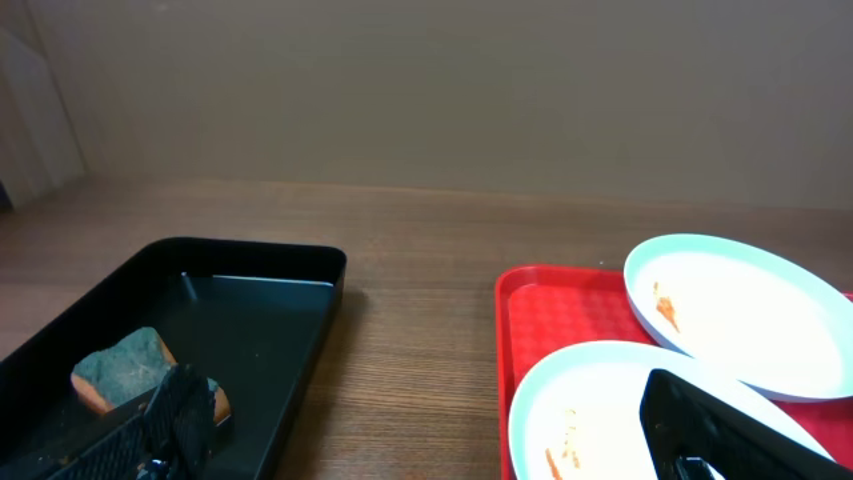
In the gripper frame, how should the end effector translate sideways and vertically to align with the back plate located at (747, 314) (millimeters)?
You'd move 283 mm to the right and 152 mm down.
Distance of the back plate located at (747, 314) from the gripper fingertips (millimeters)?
Something like 402 mm.
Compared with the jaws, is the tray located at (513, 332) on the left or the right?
From what I can see, right.
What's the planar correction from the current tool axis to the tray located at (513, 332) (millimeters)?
To center the tray located at (513, 332) on the tool axis, the gripper moves 71 mm to the right and 153 mm down.
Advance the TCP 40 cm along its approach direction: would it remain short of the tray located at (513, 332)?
No.
